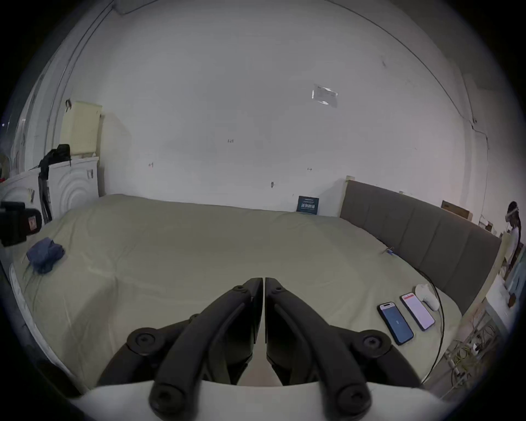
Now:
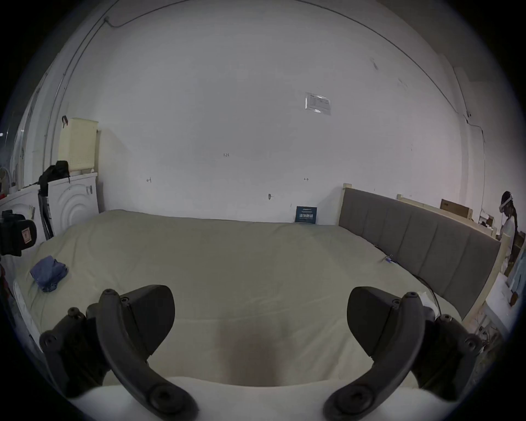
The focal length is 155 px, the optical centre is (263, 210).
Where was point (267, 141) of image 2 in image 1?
[272, 130]
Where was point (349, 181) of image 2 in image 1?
[352, 174]
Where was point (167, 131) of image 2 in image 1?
[171, 116]
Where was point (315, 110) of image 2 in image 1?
[322, 101]
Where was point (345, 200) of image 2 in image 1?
[347, 193]
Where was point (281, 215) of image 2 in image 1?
[283, 204]
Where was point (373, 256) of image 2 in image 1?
[375, 247]
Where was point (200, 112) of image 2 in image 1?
[206, 98]
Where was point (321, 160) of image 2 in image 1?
[325, 152]
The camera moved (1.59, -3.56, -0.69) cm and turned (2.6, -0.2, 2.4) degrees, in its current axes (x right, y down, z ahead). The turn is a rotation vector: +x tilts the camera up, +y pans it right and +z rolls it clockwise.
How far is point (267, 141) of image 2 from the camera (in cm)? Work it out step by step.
Same point in image 1: (272, 130)
Lens distortion: too large to triangulate
Depth by eye ≈ 104.6 cm
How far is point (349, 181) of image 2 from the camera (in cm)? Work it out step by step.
Same point in image 1: (352, 174)
Lens distortion: too large to triangulate
Depth by eye ≈ 118.7 cm
